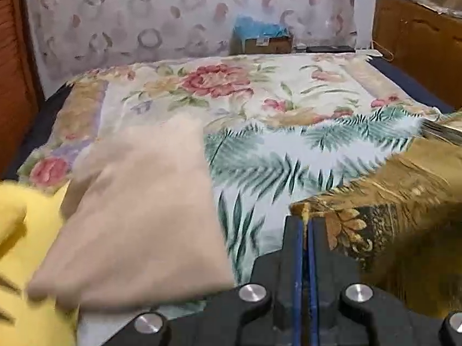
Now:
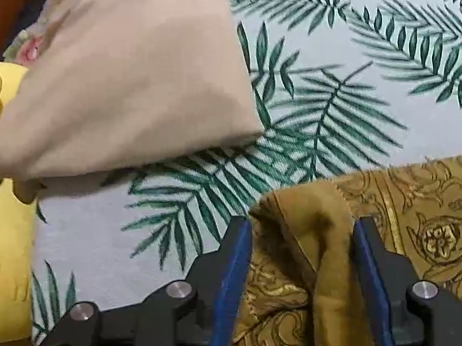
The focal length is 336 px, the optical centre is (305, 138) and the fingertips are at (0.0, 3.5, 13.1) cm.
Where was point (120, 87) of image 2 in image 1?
[136, 251]
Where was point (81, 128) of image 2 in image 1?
[110, 276]
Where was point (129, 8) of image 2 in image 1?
[139, 190]
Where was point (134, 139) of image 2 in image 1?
[148, 287]
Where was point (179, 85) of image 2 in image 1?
[178, 254]
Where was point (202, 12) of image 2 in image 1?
[191, 199]
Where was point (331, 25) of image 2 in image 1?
[291, 191]
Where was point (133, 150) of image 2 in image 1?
[147, 296]
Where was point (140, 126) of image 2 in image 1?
[151, 279]
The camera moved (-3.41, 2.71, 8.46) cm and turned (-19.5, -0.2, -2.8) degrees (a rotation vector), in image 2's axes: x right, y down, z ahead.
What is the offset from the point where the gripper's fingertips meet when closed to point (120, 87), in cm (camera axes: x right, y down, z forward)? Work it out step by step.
Same point in image 1: (136, 251)
Lens distortion: too large to triangulate
Depth: about 14.8 cm
Right of the camera: about -9.3 cm
Down from the camera: about -2.6 cm
From the fingertips = (right, down, depth) - fingertips = (-9.3, -2.6, 14.8) - (0.0, 3.5, 13.1) = (-9.3, -6.1, 1.7) cm
Between the fingers? no
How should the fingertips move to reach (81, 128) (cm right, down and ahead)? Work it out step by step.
Same point in image 1: (110, 276)
Lens distortion: too large to triangulate
Depth: about 13.9 cm
Right of the camera: about -11.1 cm
Down from the camera: about -0.5 cm
From the fingertips = (right, down, depth) - fingertips = (-11.1, -0.5, 13.9) - (0.0, 3.5, 13.1) = (-11.1, -4.0, 0.8) cm
Between the fingers? no
